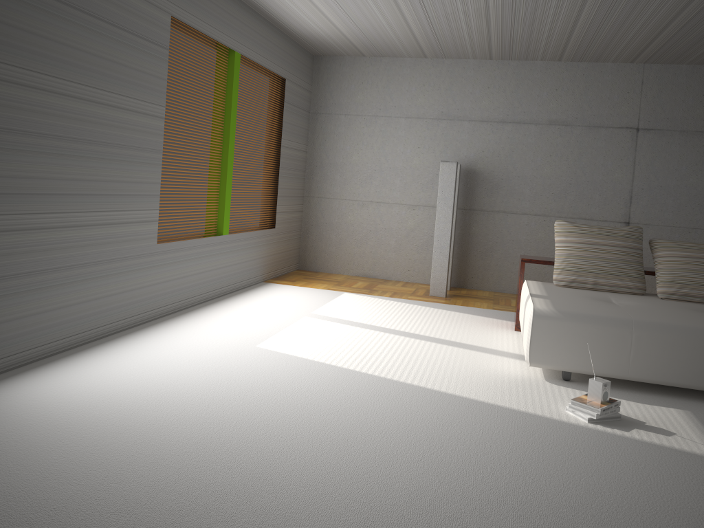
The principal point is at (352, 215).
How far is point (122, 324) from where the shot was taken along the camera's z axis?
4802 millimetres

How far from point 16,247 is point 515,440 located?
3107mm

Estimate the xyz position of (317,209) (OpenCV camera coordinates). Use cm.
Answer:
(-50, -9, 889)

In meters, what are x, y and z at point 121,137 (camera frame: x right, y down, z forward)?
(-1.74, -0.59, 4.59)

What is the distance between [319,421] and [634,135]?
6.32m

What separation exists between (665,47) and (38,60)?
253 inches

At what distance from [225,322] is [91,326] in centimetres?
123

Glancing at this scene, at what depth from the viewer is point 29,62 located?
365 cm

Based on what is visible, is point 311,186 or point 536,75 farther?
point 311,186

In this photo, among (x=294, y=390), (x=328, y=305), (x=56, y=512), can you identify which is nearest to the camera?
(x=56, y=512)

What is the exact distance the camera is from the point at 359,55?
8604mm

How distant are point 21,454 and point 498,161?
6.81 metres

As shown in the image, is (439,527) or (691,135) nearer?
(439,527)

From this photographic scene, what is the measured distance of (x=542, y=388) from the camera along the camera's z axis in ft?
13.7

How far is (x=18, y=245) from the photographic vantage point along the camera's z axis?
3.70m

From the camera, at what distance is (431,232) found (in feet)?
27.9

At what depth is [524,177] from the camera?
322 inches

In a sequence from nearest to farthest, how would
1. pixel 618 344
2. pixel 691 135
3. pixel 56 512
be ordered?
pixel 56 512, pixel 618 344, pixel 691 135

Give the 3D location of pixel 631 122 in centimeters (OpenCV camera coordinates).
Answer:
(361, -120, 785)

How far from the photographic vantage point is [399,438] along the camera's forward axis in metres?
3.16

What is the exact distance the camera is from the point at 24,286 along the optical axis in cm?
377

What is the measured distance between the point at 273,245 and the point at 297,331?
109 inches

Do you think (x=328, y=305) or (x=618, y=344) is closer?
(x=618, y=344)
